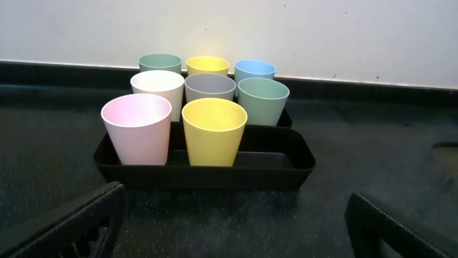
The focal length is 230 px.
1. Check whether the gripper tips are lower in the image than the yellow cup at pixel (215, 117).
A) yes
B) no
A)
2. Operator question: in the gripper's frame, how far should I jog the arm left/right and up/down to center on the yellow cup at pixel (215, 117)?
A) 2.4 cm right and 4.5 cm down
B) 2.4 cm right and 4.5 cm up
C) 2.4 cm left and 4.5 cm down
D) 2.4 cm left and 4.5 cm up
C)
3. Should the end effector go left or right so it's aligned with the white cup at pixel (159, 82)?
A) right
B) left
B)
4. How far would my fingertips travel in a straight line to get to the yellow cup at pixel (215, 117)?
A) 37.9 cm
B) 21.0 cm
B)
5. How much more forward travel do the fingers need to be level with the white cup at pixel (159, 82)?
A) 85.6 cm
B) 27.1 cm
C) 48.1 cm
B)
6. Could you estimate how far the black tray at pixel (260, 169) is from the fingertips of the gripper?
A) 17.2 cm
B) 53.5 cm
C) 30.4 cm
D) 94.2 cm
A)
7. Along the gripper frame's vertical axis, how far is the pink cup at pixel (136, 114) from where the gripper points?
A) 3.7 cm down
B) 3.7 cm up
A)
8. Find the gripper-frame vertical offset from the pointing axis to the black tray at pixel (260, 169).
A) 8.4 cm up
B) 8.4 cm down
B)
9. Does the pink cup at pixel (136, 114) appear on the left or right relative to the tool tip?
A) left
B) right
A)
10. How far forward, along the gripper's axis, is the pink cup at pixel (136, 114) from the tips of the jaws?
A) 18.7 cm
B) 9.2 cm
A)
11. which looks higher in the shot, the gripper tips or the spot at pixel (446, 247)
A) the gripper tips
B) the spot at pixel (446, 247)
A)
